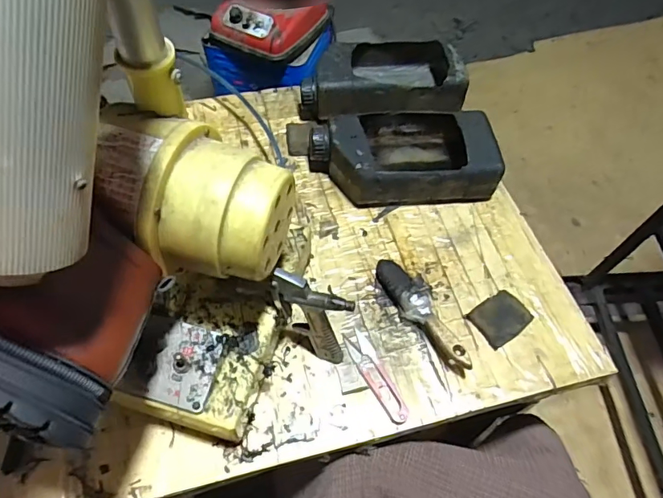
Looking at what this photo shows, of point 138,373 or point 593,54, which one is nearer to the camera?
point 138,373

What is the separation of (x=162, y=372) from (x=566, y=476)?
0.409 meters

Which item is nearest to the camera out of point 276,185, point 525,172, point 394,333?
point 276,185

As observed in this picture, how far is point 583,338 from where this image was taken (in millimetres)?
500

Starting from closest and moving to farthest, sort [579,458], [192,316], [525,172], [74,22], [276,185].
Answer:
[74,22], [276,185], [192,316], [579,458], [525,172]

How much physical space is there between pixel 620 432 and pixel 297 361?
842 millimetres

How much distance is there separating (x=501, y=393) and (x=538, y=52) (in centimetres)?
158.7

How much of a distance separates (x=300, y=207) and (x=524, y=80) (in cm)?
148.2

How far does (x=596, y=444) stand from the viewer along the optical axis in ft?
3.068

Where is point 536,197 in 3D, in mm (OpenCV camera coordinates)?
(573, -142, 1309)

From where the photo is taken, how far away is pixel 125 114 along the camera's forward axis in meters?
0.341

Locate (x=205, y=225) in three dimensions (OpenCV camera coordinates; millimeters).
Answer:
(-87, -16, 324)

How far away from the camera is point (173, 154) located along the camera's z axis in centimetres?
32.1

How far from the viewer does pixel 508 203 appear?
1.972ft

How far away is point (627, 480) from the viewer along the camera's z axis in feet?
2.957

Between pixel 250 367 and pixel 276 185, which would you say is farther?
pixel 250 367

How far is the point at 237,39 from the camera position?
3.094 ft

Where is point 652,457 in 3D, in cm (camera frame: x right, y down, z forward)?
(56.7, 36.7, 82.6)

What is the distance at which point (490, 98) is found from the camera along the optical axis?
180.5cm

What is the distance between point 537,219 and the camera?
1301 mm

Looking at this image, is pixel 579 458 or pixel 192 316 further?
pixel 579 458

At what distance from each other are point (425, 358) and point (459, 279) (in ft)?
0.355

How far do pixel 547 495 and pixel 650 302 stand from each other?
0.779m
